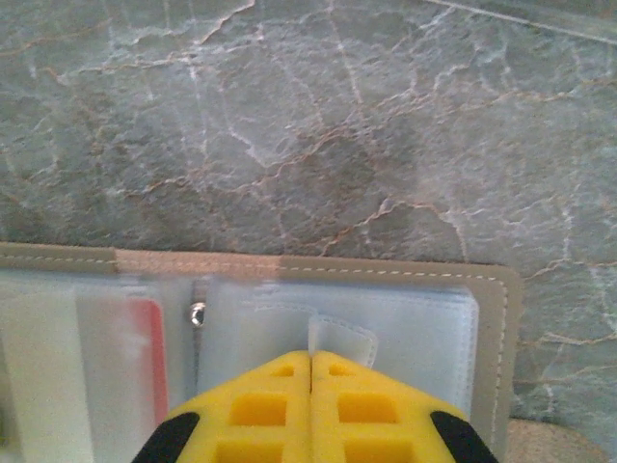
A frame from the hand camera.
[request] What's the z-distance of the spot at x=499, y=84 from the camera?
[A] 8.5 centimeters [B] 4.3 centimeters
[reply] A
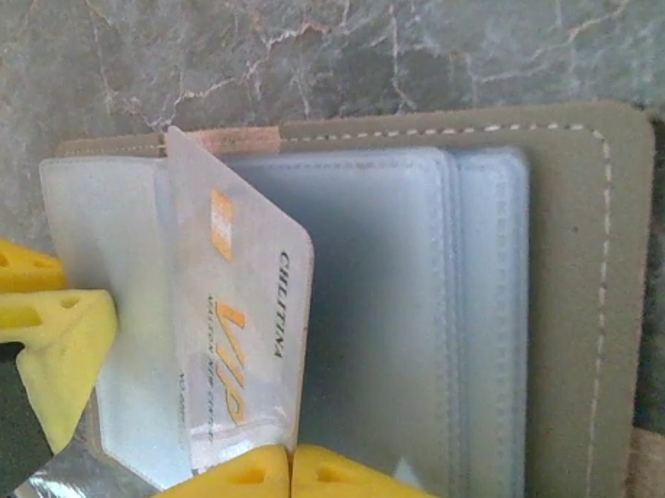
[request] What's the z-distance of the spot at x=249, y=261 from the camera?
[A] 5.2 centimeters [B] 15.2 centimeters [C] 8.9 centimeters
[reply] C
